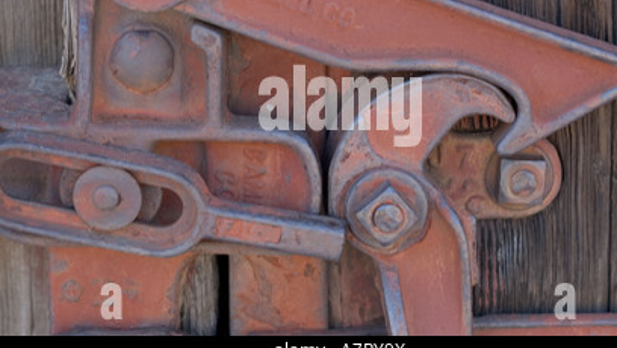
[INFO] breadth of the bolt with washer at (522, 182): 3.0 centimetres.
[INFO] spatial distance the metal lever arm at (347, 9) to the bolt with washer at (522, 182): 13.6 centimetres.
